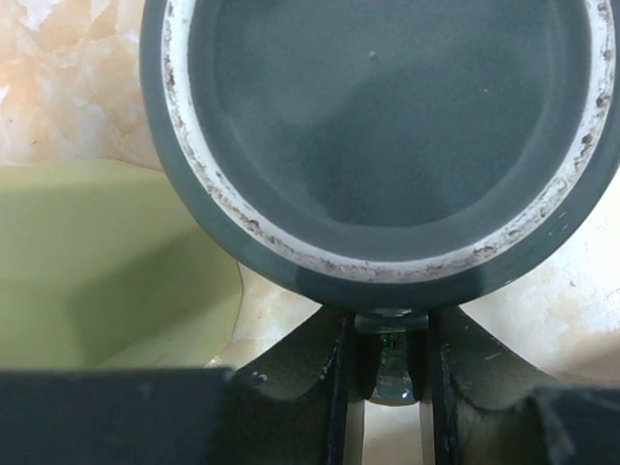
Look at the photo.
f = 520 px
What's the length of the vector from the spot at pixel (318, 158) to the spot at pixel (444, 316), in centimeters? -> That's roughly 4.1 centimeters.
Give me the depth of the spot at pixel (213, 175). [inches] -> Depth: 3.8 inches.
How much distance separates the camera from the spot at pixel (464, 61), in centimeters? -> Maybe 9.2 centimeters.
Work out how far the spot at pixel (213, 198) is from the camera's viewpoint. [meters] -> About 0.096 meters from the camera.
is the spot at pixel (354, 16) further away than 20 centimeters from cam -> No
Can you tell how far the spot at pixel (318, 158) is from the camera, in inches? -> I'd say 3.9 inches.
